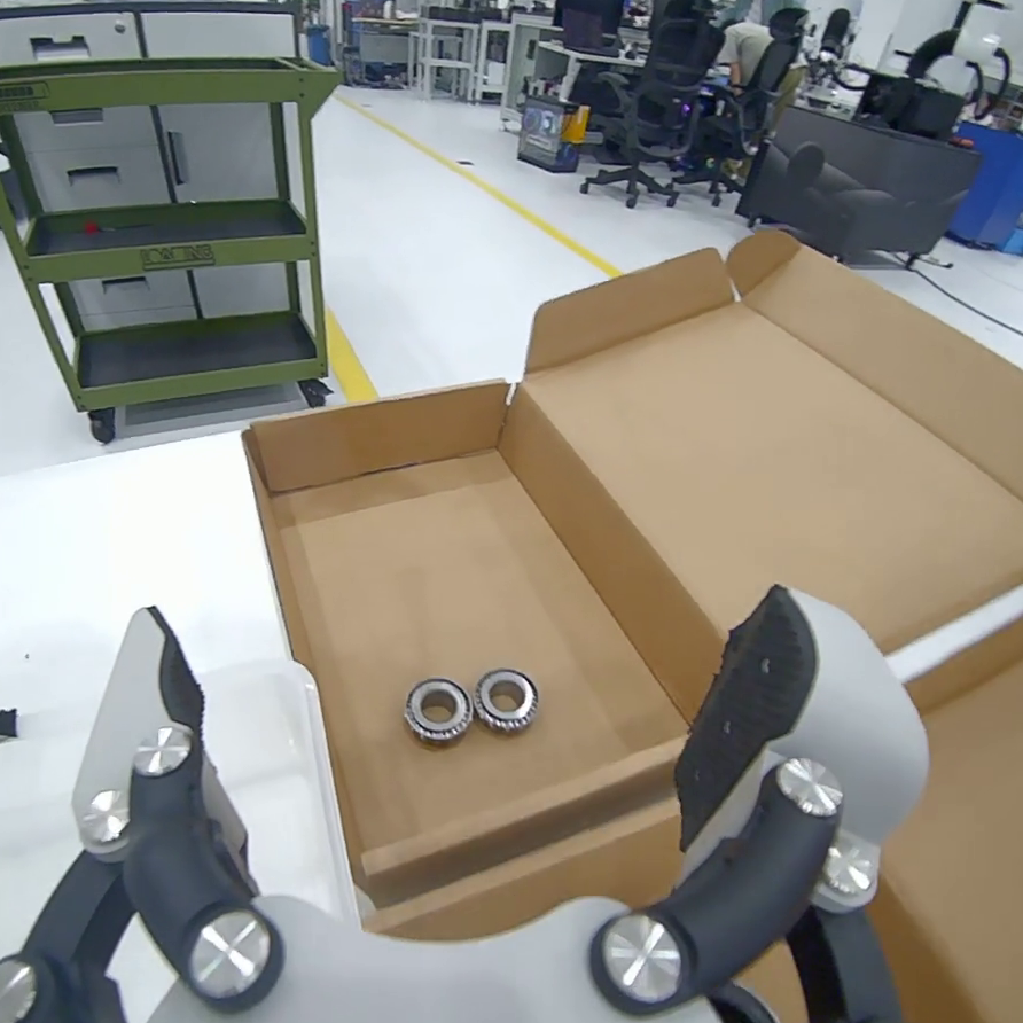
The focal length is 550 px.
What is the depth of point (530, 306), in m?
1.938
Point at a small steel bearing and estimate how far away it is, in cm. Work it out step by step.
Pixel: (430, 692)
Endpoints: (418, 683), (458, 737)
Size in pixels = √((458 − 418)² + (737 − 683)²) = 67 px
Real size ≈ 3.8 cm
Distance from the camera = focal length × real size / size in pixels = 550 × 3.8 / 67 = 31.2 cm
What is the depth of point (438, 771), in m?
0.296
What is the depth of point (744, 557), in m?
0.308
